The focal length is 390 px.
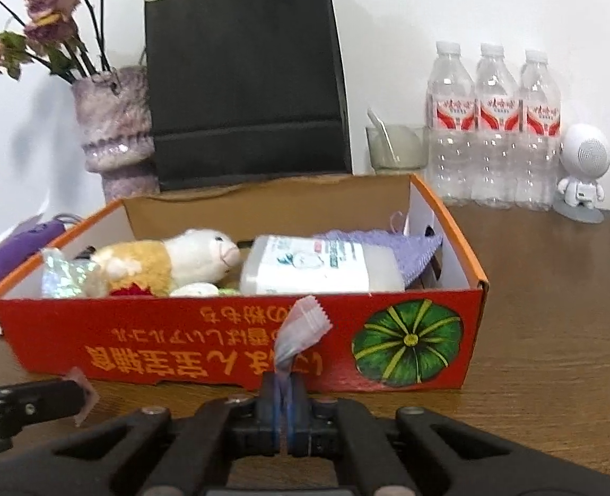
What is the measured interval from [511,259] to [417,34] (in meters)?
0.332

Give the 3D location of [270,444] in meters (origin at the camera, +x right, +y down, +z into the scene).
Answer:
(-0.008, 0.047, 0.087)

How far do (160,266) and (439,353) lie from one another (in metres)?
0.208

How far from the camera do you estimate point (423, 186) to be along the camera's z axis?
33.8 cm

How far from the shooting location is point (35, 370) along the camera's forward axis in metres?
0.244

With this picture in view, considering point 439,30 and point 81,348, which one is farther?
point 439,30

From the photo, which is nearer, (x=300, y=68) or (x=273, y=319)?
(x=273, y=319)

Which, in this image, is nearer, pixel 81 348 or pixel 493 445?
pixel 493 445

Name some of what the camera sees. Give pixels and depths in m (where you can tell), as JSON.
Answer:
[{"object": "crinkled sachet", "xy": [301, 330]}, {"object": "bag", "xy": [245, 86], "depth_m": 0.450}, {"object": "red box", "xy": [173, 335], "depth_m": 0.207}]

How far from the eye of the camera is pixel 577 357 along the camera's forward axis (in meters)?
0.217

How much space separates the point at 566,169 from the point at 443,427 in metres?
0.539

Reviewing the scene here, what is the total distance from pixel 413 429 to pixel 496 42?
0.557 metres

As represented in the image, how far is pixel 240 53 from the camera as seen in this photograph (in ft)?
1.433

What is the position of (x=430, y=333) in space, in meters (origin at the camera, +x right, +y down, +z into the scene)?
(0.065, 0.043, 0.192)

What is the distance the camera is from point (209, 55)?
445mm

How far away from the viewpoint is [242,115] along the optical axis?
465mm

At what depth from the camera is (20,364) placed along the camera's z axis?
25.6cm

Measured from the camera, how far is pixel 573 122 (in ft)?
1.524
